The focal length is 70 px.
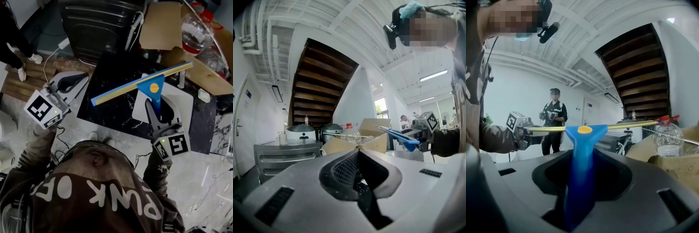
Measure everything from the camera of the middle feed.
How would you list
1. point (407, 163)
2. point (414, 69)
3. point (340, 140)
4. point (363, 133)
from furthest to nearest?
point (414, 69), point (363, 133), point (340, 140), point (407, 163)

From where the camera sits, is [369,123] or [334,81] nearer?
[369,123]

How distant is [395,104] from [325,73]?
77.97 inches

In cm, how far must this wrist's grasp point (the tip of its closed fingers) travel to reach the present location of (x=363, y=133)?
111.7

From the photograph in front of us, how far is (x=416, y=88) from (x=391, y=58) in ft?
6.938

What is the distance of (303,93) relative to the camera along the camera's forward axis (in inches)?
61.49

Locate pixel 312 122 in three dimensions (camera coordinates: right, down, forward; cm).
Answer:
(-123.1, 19.0, 219.6)

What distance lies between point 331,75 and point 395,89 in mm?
2830

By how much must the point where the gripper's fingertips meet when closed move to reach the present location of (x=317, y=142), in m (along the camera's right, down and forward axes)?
(-0.291, 0.161, 0.429)

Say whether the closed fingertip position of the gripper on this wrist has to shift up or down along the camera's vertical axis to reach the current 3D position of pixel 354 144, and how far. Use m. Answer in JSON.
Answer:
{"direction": "down", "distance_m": 0.202}

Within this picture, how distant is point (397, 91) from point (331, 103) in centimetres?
320.0

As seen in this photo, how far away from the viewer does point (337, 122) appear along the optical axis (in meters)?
2.223

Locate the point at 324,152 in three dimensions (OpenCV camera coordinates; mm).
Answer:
(-224, 314, 559)

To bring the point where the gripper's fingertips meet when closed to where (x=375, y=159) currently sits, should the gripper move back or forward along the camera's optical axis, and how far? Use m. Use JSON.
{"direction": "back", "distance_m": 0.040}

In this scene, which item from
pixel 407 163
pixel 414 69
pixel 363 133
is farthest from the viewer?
pixel 414 69

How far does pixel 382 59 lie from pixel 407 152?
7.021 ft

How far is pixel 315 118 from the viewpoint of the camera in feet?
7.427

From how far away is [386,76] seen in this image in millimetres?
1785

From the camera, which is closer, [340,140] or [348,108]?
[340,140]

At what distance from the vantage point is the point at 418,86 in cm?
195.0

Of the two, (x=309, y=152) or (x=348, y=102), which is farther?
(x=348, y=102)

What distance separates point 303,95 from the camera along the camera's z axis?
155.9cm

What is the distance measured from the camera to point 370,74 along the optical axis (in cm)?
165.0

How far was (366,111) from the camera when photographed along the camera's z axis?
1.408 m

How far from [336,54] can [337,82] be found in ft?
2.226

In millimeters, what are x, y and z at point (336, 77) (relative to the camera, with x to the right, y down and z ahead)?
(-339, -992, 1643)

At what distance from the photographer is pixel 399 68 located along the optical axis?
61.35 inches
